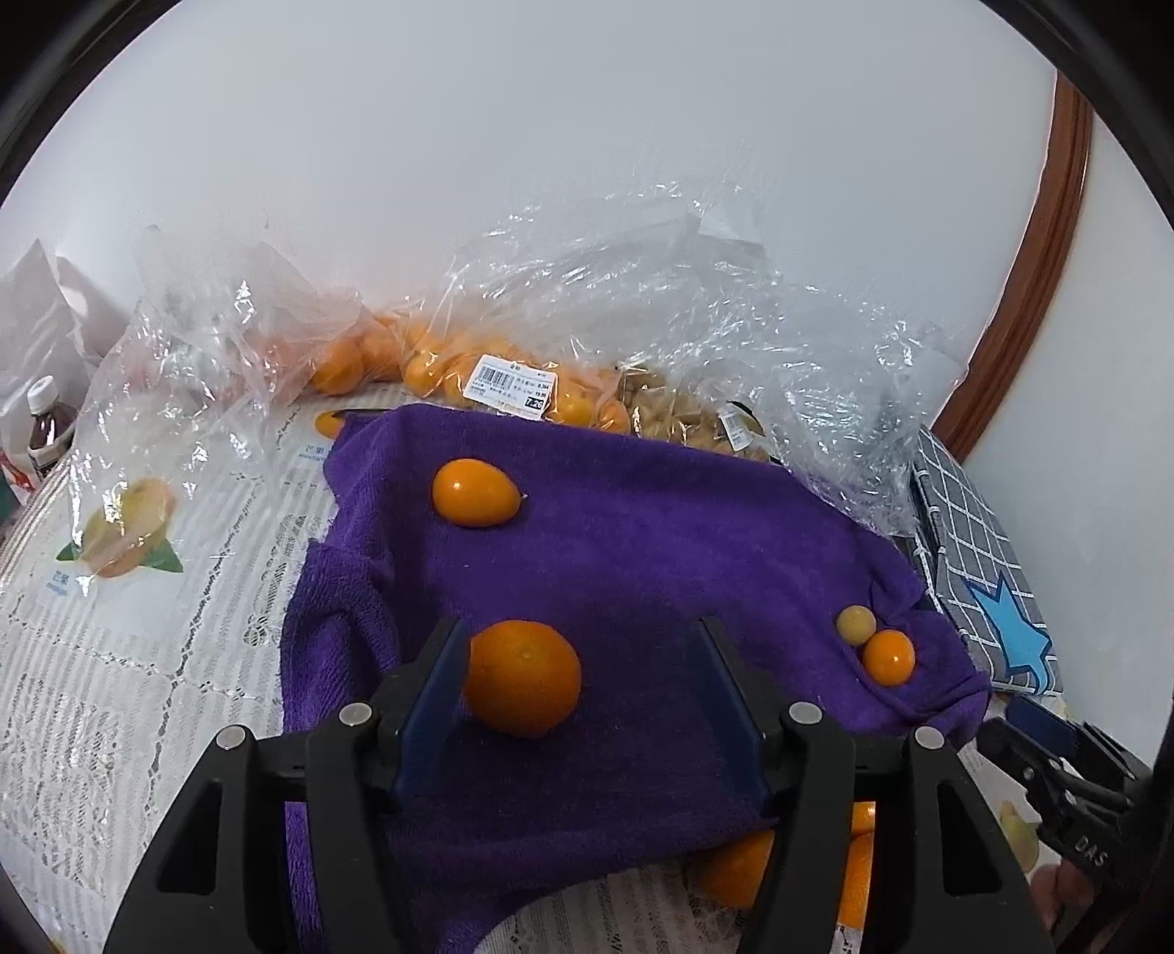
For the oval orange fruit @ column 473, row 492, the width is 0.04 metres.
Depth comparison of the purple towel @ column 646, row 529 and the oval orange fruit @ column 473, row 492: the farther is the purple towel.
